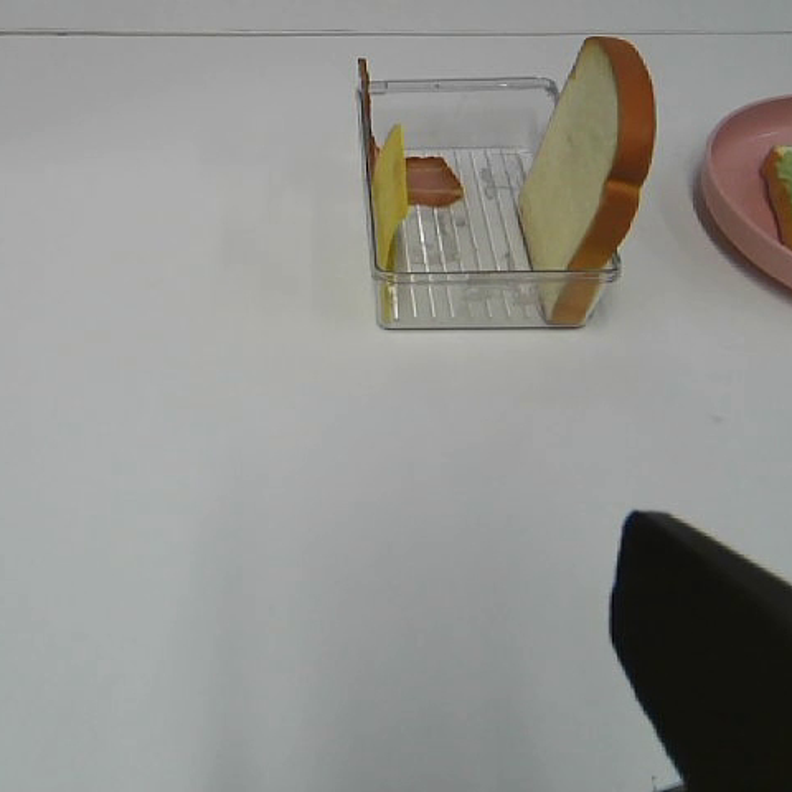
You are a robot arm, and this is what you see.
Input: Along the gripper's pointing direction, how far is the fingertip plane from the upright bread at 584,165?
Output: 13.2 in
Input: How far must the end effector travel sideways and vertically to aim directly at the upright bread at 584,165?
Output: 6.3 in right; 0.6 in up
